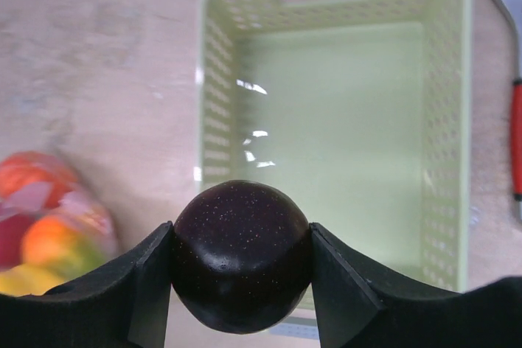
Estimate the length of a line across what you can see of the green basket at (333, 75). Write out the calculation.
Real size ≈ 20.6 cm
Opposite edges: (199, 140), (469, 143)
Apparent size = √((469 − 199)² + (143 − 140)²) = 270 px
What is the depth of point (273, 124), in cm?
34.1
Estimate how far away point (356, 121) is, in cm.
32.1
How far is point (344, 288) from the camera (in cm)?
8.5
